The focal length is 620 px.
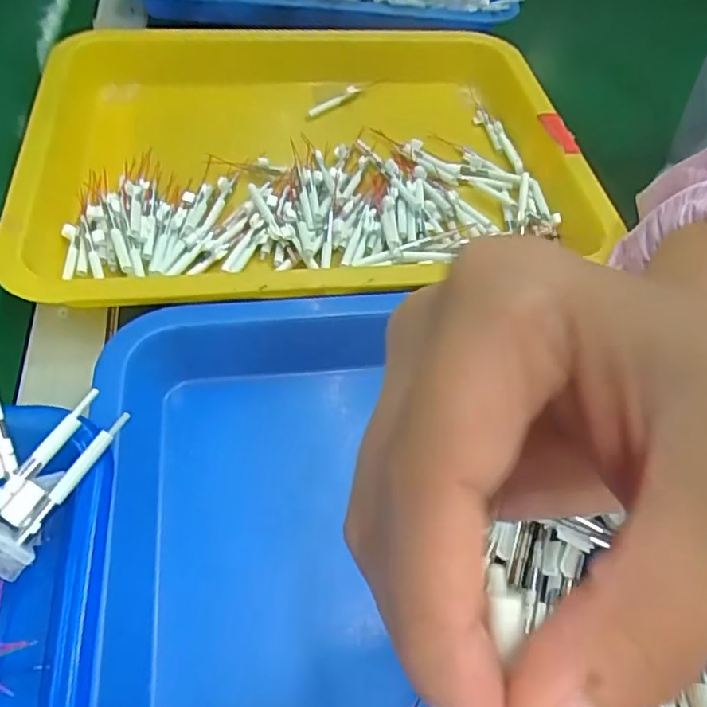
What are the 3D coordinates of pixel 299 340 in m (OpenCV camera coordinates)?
(-0.026, -0.006, 0.298)

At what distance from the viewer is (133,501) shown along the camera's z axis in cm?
26.2

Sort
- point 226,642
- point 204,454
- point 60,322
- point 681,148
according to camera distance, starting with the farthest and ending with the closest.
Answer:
point 681,148 > point 60,322 > point 204,454 > point 226,642

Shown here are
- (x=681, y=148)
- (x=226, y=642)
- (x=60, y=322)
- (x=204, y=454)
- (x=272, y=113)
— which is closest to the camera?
(x=226, y=642)

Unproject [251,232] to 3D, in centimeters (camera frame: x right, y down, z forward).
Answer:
(-5.9, -6.9, 35.9)

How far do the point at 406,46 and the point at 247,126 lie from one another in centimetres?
13.6

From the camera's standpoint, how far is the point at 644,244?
0.30 metres

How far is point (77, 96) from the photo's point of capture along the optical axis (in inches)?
16.40

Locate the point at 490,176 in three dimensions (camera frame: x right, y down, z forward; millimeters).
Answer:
(90, -116, 409)

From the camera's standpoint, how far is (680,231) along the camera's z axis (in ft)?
0.88

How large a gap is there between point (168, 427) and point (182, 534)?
0.05 metres

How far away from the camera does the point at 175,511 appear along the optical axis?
0.27 m

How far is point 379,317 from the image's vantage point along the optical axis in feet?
0.98

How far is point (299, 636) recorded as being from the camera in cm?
25.5

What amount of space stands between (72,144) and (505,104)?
0.31 meters

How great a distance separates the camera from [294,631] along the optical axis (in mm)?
256

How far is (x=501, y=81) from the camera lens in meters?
0.46

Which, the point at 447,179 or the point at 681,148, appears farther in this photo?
the point at 681,148

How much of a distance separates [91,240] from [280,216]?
0.10 meters

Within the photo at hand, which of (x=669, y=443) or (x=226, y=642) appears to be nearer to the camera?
(x=669, y=443)

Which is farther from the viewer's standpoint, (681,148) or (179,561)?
(681,148)

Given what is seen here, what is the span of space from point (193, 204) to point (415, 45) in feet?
0.75

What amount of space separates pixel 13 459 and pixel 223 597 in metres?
0.10
